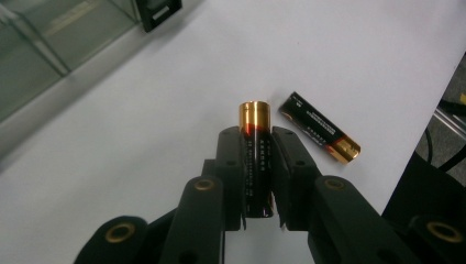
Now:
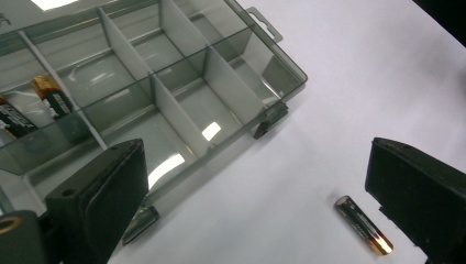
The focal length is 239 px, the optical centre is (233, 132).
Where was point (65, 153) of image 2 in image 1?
out of view
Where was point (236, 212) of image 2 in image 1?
[128, 136]
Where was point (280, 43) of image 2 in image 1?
out of view
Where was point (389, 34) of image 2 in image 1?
out of view
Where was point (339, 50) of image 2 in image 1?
out of view
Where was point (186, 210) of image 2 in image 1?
[44, 143]
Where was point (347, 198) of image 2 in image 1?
[292, 94]
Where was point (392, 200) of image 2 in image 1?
on the gripper
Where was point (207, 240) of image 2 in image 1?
[82, 179]
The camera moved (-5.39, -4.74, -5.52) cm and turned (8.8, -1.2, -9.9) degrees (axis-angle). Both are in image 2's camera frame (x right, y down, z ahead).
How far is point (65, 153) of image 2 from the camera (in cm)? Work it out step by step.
Same point in image 1: out of view, so can't triangulate
Estimated depth ≈ 15.8 cm
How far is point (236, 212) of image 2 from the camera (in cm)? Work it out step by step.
Same point in image 1: (128, 136)
Lens distortion: small
Corrected for the turn = (128, 136) rotated by (-8.8, 1.2, 9.9) degrees = (131, 155)
Disparity in x = 131 − 236 = -105 px
Pixels from centre = 131 − 233 = -102 px
Depth = (focal length × move right − pixels from centre × move ahead) / disparity = (239 × (-5.39) − (-102) × (-5.52)) / (-105) = (-1288.21 − 563.04) / (-105) = -1851.25 / (-105) = 17.6 cm
